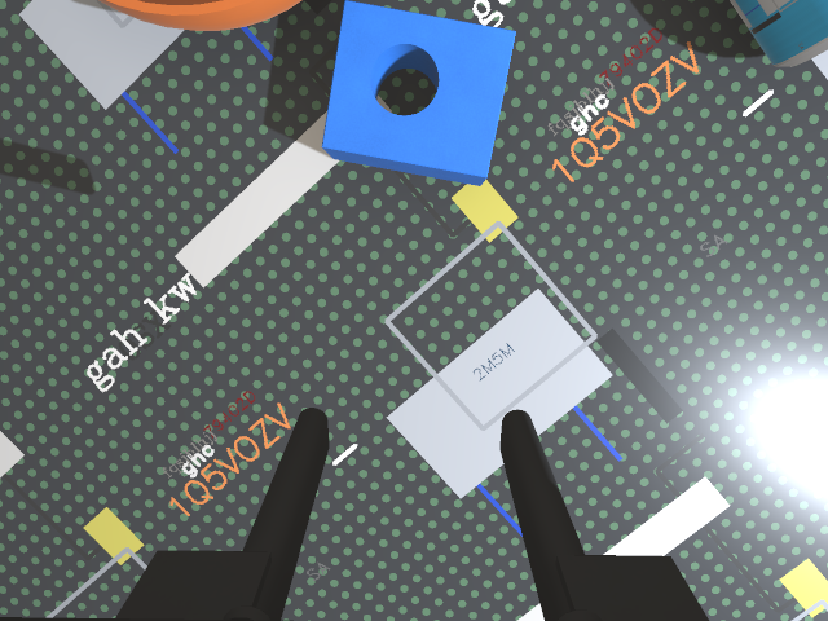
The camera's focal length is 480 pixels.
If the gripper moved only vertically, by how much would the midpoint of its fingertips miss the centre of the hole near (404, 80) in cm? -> 11.7
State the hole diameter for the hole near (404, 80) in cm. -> 3.0
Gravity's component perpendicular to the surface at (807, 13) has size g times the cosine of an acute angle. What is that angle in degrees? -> 72
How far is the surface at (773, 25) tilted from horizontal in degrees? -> 87
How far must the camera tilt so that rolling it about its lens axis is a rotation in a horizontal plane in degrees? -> 7
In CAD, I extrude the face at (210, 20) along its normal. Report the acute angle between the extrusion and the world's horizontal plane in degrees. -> 3
